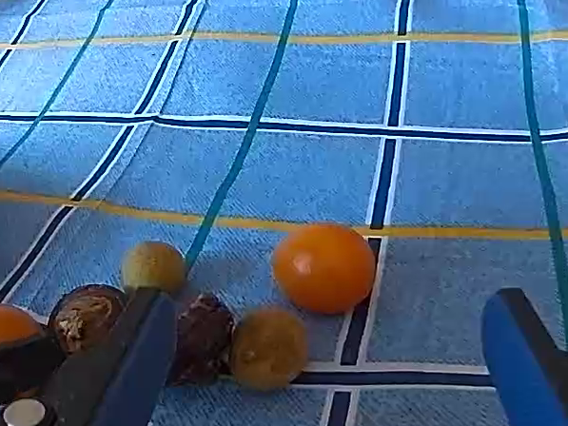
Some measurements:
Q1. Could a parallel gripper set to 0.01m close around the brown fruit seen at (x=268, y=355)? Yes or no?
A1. No.

